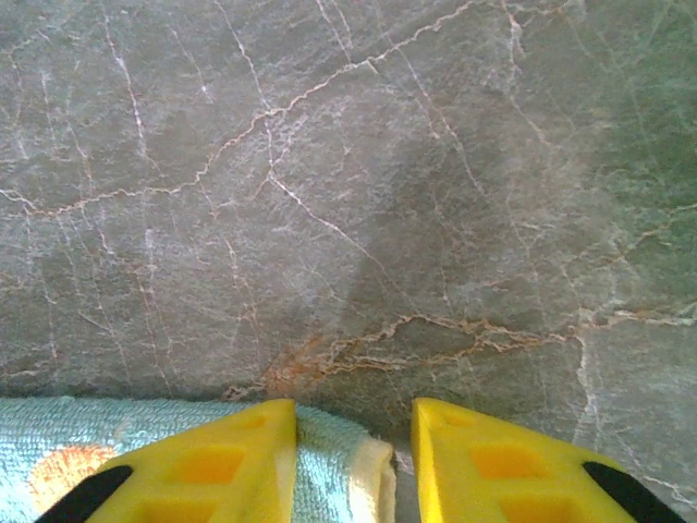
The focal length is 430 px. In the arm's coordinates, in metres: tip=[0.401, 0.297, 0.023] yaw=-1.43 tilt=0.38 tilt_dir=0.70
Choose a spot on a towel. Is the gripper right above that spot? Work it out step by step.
Towel: pixel (54, 438)
Going straight down, the gripper lands at: (354, 418)
Gap right in the picture: about -0.069 m
Gap up in the picture: about -0.007 m
Picture right, in the arm's axes = (cos(yaw), sin(yaw)) = (cos(-1.43), sin(-1.43)) = (0.140, -0.990)
Picture up, in the arm's axes = (-sin(yaw), cos(yaw)) = (0.990, 0.140)
Move = gap right * picture right + gap up * picture up = -0.069 * (0.140, -0.990) + (-0.007) * (0.990, 0.140) = (-0.017, 0.067) m
Goal = tip + move = (0.401, 0.297) + (-0.017, 0.067) = (0.384, 0.364) m
Length of the move = sqrt((-0.017)^2 + 0.067^2) = 0.069 m
Lined up (within 0.02 m)? 0.069 >= 0.02, so no
